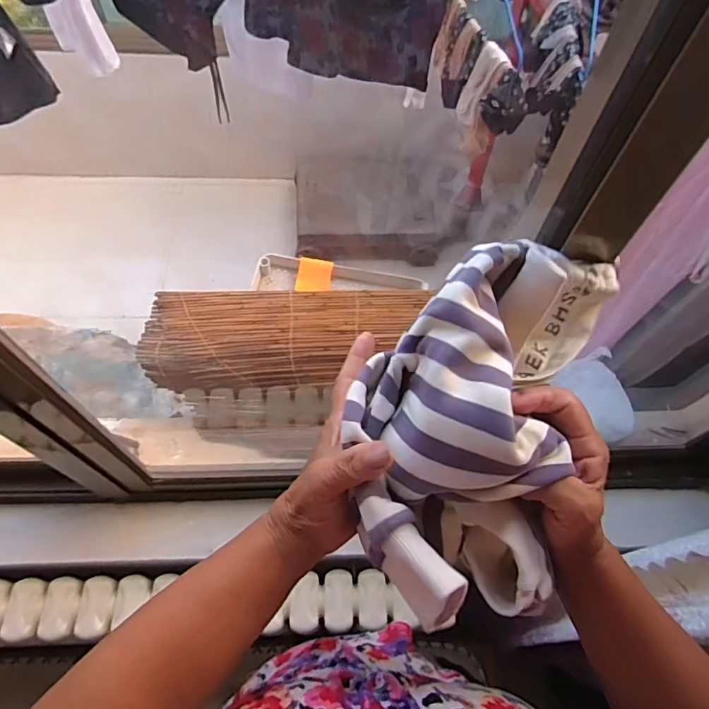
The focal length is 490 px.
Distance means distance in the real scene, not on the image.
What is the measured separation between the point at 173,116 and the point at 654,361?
2.234 meters

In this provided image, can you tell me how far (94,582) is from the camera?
87.0 centimetres

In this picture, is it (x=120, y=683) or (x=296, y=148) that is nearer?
(x=120, y=683)

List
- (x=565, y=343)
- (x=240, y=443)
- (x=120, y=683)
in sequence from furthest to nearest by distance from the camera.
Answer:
1. (x=240, y=443)
2. (x=565, y=343)
3. (x=120, y=683)

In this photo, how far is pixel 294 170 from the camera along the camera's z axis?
248.0 cm

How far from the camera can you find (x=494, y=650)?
1188mm

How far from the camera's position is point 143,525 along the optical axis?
0.877 meters

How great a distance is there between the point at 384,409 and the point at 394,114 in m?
2.029

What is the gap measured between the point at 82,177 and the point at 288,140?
971mm

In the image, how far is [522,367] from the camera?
360mm

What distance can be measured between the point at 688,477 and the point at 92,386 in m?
1.673

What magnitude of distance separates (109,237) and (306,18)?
7.384ft

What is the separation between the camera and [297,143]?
2.419 m

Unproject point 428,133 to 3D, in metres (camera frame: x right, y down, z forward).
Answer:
(0.301, -0.904, 2.019)

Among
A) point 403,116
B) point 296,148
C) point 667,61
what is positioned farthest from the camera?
point 296,148

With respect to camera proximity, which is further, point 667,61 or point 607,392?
point 607,392

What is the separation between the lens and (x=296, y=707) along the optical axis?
301 millimetres

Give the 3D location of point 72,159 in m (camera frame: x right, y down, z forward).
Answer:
(-1.275, -0.880, 2.236)

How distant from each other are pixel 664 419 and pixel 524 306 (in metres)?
0.907

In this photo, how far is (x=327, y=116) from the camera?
91.62 inches

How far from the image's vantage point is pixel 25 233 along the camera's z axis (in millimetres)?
2254

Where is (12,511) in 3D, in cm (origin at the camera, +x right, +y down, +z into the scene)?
(-63.1, 29.0, 91.2)

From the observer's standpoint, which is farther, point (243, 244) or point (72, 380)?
point (243, 244)
